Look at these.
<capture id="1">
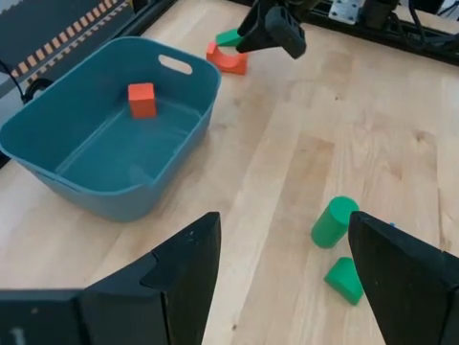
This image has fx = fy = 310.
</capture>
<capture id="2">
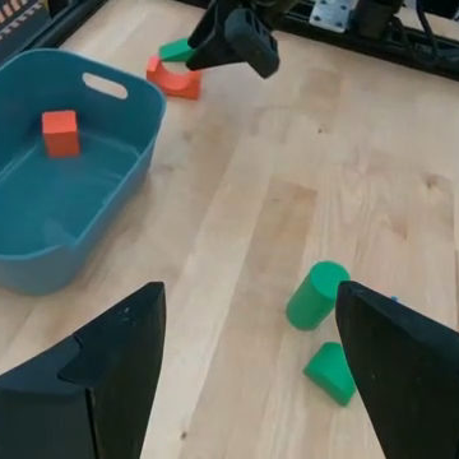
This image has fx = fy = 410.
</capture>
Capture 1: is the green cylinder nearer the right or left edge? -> right
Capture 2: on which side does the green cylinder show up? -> right
